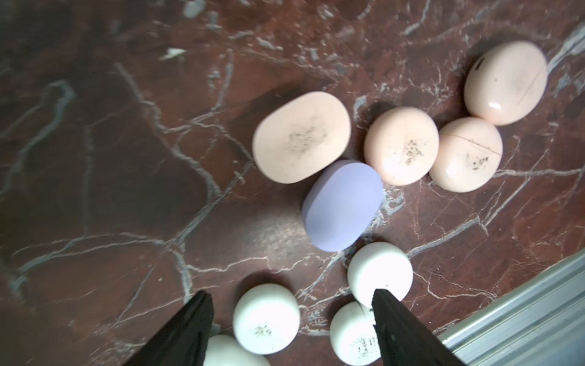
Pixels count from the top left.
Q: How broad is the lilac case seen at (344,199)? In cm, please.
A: Looks like 5.8 cm.
